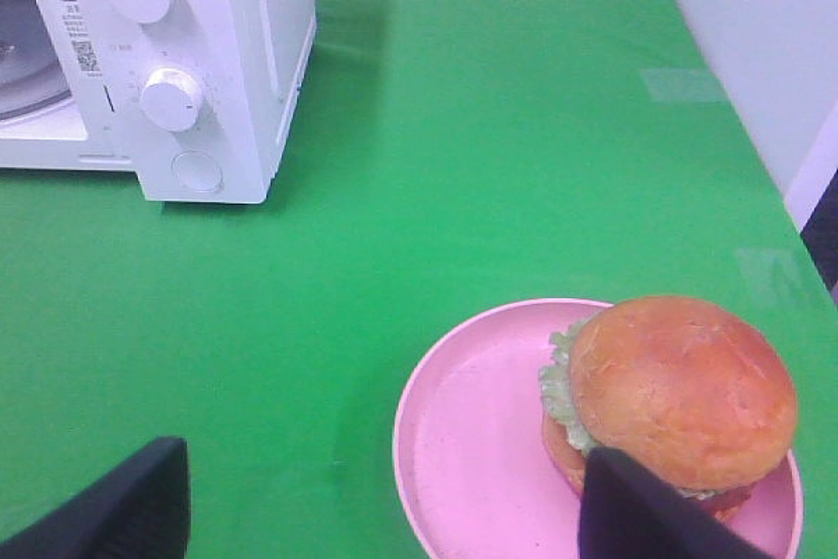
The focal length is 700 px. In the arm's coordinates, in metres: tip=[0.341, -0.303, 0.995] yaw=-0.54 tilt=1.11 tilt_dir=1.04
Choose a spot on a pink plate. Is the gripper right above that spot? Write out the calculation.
Pink plate: at (490, 508)
Going straight down, the gripper lands: below the image
Error right in the image ≈ 0.052 m
Error up in the image ≈ 0.110 m
Image right, in the arm's axes = (cos(yaw), sin(yaw)) = (cos(-0.54), sin(-0.54)) = (0.858, -0.514)
Image up, in the arm's axes = (-sin(yaw), cos(yaw)) = (0.514, 0.858)
Move = error right · image right + error up · image up = 0.052 · (0.858, -0.514) + 0.110 · (0.514, 0.858) = (0.101, 0.068) m
Goal = tip + move = (0.341, -0.303) + (0.101, 0.068) = (0.442, -0.235) m
Distance to move = √(0.101² + 0.068²) = 0.122 m
Lined up (within 0.02 m)? 0.122 ≥ 0.02, so no
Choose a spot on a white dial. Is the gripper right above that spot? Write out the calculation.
White dial: at (173, 94)
Going straight down, the gripper lands: below the image
Error right in the image ≈ -0.132 m
Error up in the image ≈ 0.337 m
Image right, in the arm's axes = (cos(yaw), sin(yaw)) = (cos(-0.54), sin(-0.54)) = (0.858, -0.514)
Image up, in the arm's axes = (-sin(yaw), cos(yaw)) = (0.514, 0.858)
Move = error right · image right + error up · image up = -0.132 · (0.858, -0.514) + 0.337 · (0.514, 0.858) = (0.060, 0.357) m
Goal = tip + move = (0.341, -0.303) + (0.060, 0.357) = (0.401, 0.054) m
Distance to move = √(0.060² + 0.357²) = 0.362 m
Lined up (within 0.02 m)? 0.362 ≥ 0.02, so no
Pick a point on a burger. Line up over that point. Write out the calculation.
Burger: at (665, 379)
Going straight down, the gripper lands: below the image
Error right in the image ≈ 0.119 m
Error up in the image ≈ 0.123 m
Image right, in the arm's axes = (cos(yaw), sin(yaw)) = (cos(-0.54), sin(-0.54)) = (0.858, -0.514)
Image up, in the arm's axes = (-sin(yaw), cos(yaw)) = (0.514, 0.858)
Move = error right · image right + error up · image up = 0.119 · (0.858, -0.514) + 0.123 · (0.514, 0.858) = (0.165, 0.044) m
Goal = tip + move = (0.341, -0.303) + (0.165, 0.044) = (0.506, -0.259) m
Distance to move = √(0.165² + 0.044²) = 0.171 m
Lined up before the move (within 0.02 m)? 0.171 ≥ 0.02, so no
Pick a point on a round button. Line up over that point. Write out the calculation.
Round button: at (194, 167)
Going straight down, the gripper lands: below the image
Error right in the image ≈ -0.136 m
Error up in the image ≈ 0.353 m
Image right, in the arm's axes = (cos(yaw), sin(yaw)) = (cos(-0.54), sin(-0.54)) = (0.858, -0.514)
Image up, in the arm's axes = (-sin(yaw), cos(yaw)) = (0.514, 0.858)
Move = error right · image right + error up · image up = -0.136 · (0.858, -0.514) + 0.353 · (0.514, 0.858) = (0.065, 0.373) m
Goal = tip + move = (0.341, -0.303) + (0.065, 0.373) = (0.406, 0.070) m
Distance to move = √(0.065² + 0.373²) = 0.379 m
Lined up before the move (within 0.02 m)? 0.379 ≥ 0.02, so no
